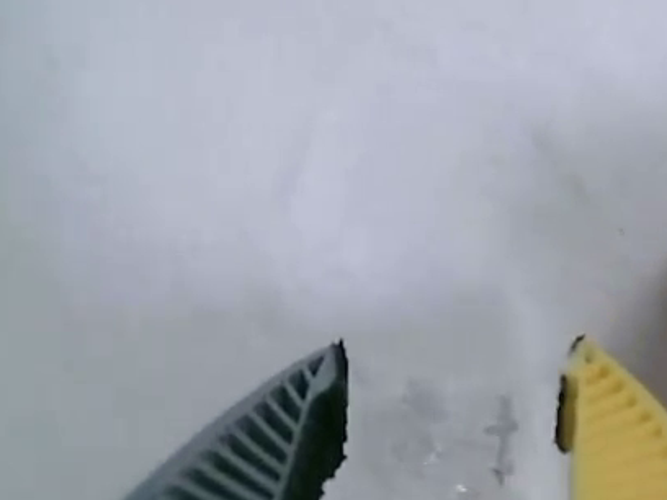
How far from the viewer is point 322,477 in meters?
0.112

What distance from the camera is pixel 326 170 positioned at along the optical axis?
0.465ft

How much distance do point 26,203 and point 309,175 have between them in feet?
0.183

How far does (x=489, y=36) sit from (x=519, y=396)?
6.8 cm

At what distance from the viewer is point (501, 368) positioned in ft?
0.449

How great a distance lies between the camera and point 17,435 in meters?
0.151

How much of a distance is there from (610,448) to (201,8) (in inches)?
4.25

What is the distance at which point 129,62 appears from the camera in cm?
14.8

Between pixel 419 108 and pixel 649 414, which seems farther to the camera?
pixel 419 108

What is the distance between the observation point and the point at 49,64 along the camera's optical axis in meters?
0.150

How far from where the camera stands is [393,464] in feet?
0.459

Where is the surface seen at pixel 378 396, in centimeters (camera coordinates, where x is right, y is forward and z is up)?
(0.9, 14.0, -2.8)

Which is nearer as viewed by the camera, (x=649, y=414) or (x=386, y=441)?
(x=649, y=414)

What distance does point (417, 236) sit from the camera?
5.48 inches

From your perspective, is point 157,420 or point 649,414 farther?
point 157,420

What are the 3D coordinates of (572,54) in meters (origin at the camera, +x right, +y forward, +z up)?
(0.045, 0.135, 0.037)

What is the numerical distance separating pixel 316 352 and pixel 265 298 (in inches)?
0.66

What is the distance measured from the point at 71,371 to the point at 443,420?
73 mm

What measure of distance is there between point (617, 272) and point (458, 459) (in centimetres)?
4.6

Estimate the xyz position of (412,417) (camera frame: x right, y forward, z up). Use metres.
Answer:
(0.015, 0.139, -0.032)

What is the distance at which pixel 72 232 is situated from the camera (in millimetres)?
149
